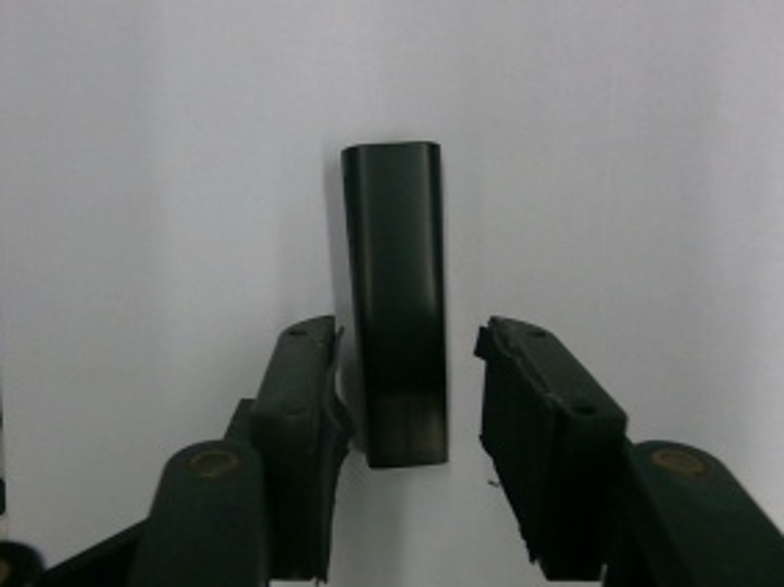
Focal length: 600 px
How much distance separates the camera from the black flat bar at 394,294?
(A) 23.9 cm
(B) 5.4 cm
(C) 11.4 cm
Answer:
C
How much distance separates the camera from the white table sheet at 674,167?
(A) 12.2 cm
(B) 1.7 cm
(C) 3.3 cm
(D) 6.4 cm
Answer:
A
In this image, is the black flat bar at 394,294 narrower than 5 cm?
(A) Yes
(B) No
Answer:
A
